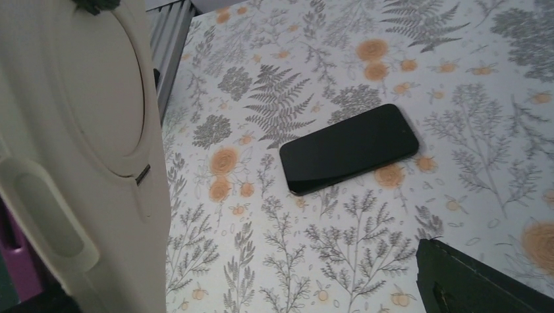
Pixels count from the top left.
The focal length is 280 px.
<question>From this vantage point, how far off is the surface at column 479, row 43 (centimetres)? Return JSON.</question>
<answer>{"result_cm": 33.7}</answer>
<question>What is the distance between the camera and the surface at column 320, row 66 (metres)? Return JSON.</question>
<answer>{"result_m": 0.400}</answer>
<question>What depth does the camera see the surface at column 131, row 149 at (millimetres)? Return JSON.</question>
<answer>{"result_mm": 89}</answer>
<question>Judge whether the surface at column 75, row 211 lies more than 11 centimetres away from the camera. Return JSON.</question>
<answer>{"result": false}</answer>
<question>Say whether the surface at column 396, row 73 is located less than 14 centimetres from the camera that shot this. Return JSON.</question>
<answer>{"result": false}</answer>
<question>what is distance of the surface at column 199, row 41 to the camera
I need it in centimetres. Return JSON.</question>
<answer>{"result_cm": 52.6}</answer>
